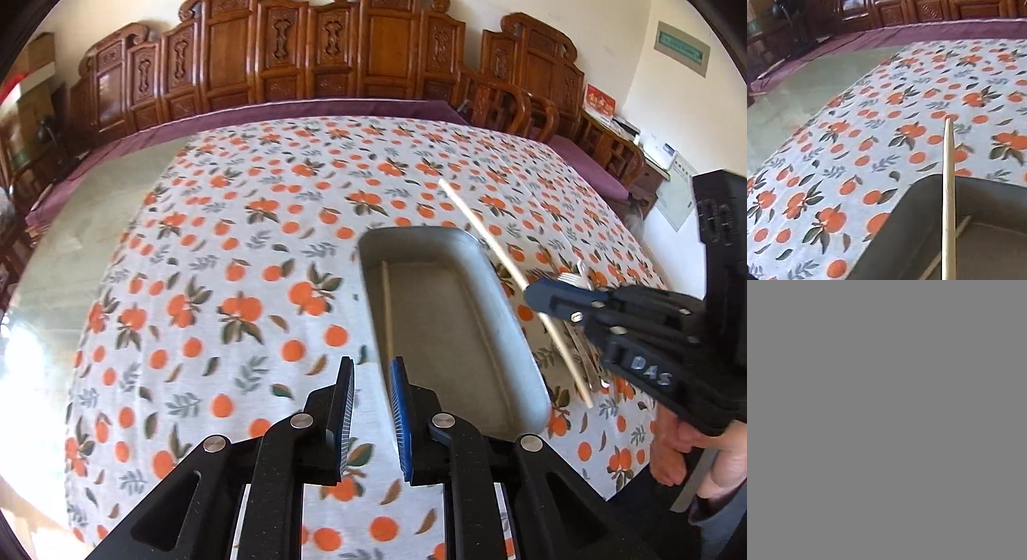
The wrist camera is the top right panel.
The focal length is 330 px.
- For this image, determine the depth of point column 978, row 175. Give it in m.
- 0.325 m.
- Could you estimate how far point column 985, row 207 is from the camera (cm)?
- 25.3 cm.
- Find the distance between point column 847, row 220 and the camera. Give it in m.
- 0.337 m.
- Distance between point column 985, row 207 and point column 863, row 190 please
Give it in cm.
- 15.8 cm.
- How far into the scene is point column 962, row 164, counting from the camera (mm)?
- 348 mm.
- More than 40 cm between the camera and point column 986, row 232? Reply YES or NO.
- NO.
